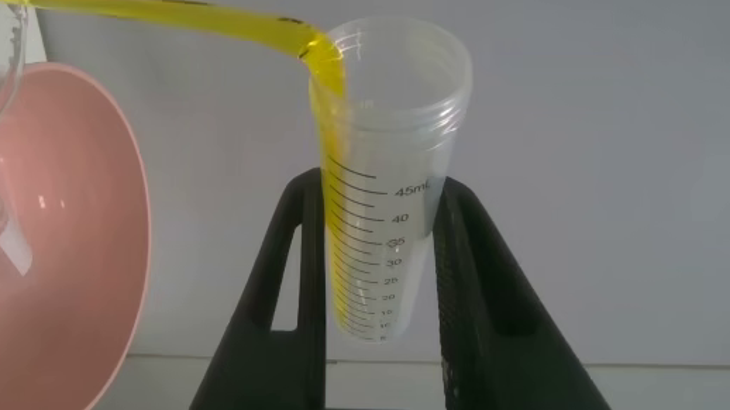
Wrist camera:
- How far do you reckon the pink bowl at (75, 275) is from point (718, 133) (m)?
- 0.406 meters
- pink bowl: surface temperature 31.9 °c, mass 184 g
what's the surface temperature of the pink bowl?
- the pink bowl's surface temperature is 31.9 °c.
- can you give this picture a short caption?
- robot gripper holding a measuring cup near a pink bowl
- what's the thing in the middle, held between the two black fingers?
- a clear plastic measuring cup
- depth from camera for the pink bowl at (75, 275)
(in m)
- 0.231 meters
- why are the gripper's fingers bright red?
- they aren't red, they're black
